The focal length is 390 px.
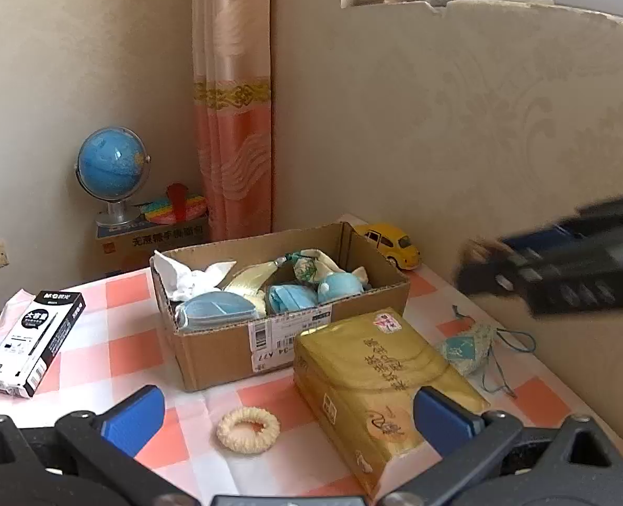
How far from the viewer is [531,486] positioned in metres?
0.055

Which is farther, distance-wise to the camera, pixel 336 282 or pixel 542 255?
pixel 336 282

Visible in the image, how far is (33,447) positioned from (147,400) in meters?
0.046

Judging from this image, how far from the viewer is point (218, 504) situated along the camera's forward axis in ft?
0.180

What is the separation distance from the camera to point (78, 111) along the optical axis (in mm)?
988

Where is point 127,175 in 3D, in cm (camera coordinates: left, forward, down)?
(49.9, 97.6, -22.3)

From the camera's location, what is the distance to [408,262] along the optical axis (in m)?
0.506

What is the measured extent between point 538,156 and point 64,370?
1.737ft

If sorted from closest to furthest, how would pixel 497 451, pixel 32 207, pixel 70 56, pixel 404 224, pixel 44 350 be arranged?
pixel 497 451, pixel 44 350, pixel 404 224, pixel 70 56, pixel 32 207

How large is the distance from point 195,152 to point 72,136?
1.372 feet

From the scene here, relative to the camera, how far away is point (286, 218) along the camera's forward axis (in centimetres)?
95.5

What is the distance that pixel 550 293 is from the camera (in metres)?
0.133

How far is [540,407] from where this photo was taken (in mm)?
304

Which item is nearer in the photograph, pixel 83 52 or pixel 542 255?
pixel 542 255

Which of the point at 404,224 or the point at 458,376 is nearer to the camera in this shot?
the point at 458,376

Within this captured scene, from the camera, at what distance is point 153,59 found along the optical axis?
103.8cm

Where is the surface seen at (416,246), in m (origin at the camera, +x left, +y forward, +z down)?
(-0.150, 0.547, -0.011)

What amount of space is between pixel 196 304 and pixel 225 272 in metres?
0.085

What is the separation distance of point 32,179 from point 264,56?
81.1cm

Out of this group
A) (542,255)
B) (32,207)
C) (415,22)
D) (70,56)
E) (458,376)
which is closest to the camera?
(542,255)

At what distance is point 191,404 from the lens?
11.89 inches

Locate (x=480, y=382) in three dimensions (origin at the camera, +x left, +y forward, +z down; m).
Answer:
(-0.164, 0.335, 0.120)

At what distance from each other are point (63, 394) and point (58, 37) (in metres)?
1.096
